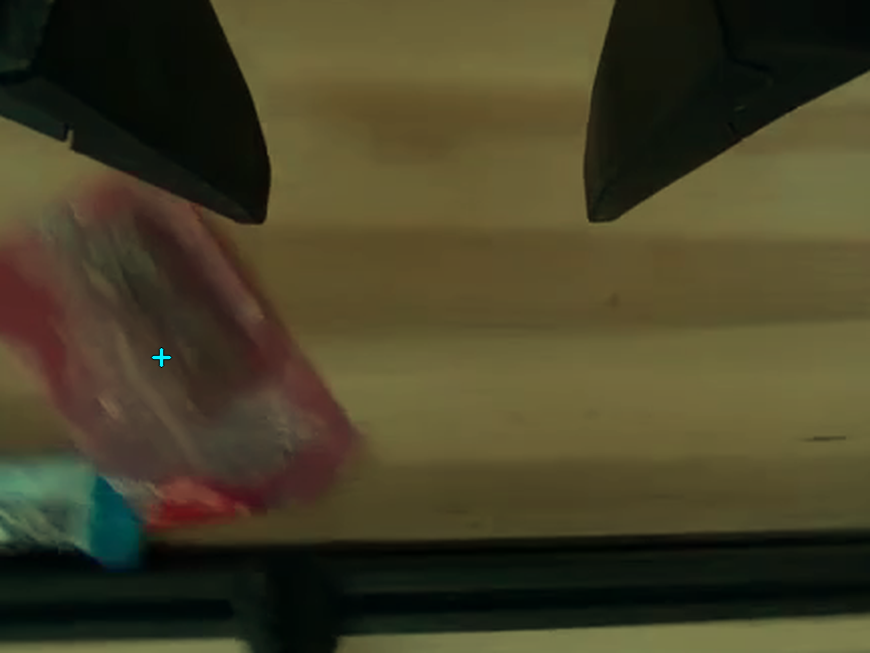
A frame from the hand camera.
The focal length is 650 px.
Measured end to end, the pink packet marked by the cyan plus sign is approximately 11.0 centimeters.
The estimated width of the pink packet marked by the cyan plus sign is 6.4 centimeters.
